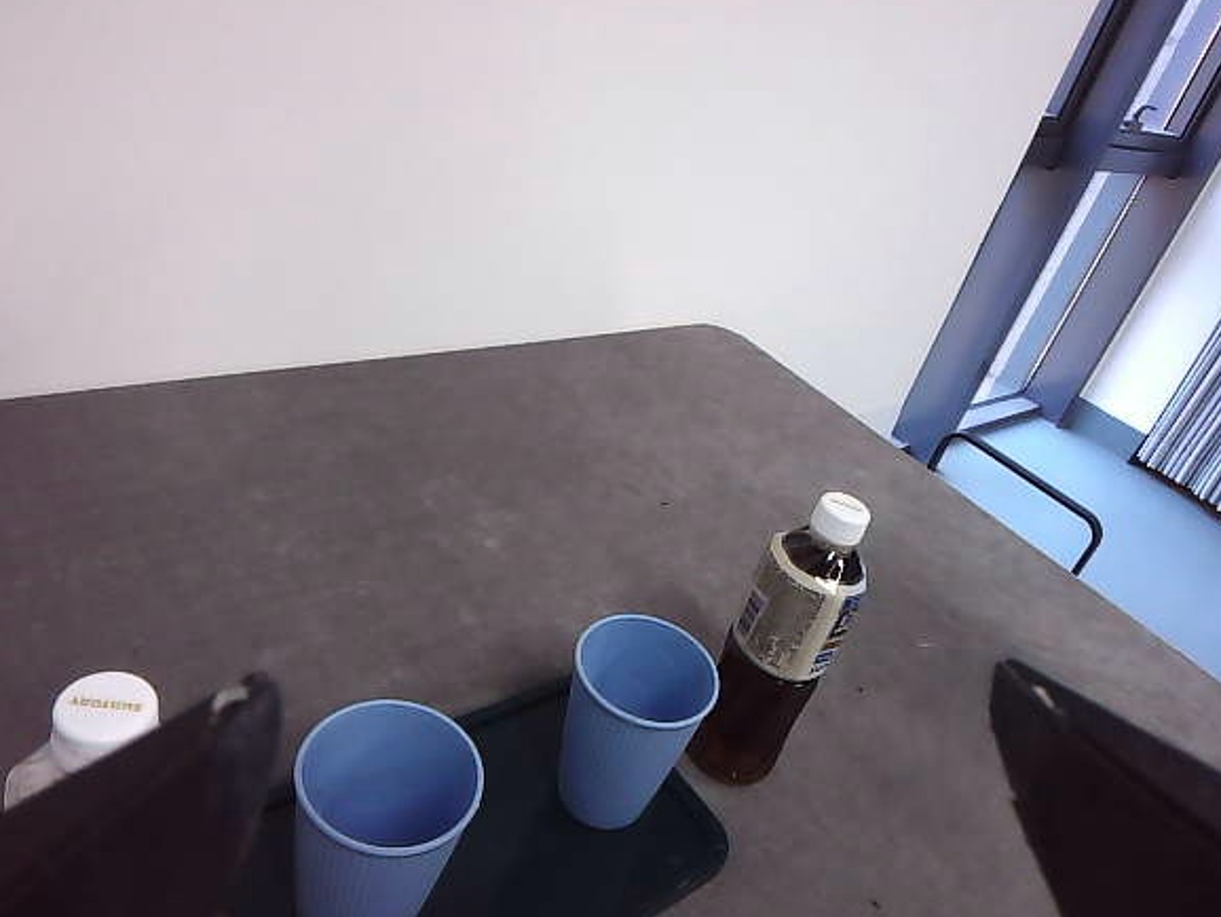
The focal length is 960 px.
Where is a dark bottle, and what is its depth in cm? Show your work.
Position in the image: (791, 637)
Edges: (737, 618), (834, 659)
Size in the image = √((834 − 737)² + (659 − 618)²) = 105 px
Real size ≈ 6.4 cm
Distance from the camera = focal length × real size ÷ size in the image = 960 × 6.4 ÷ 105 = 58.5 cm
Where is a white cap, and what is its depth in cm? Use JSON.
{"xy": [106, 713], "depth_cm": 30.5}
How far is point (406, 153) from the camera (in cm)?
83.9
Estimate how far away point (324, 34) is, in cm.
73.3
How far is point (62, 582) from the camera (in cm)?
61.4
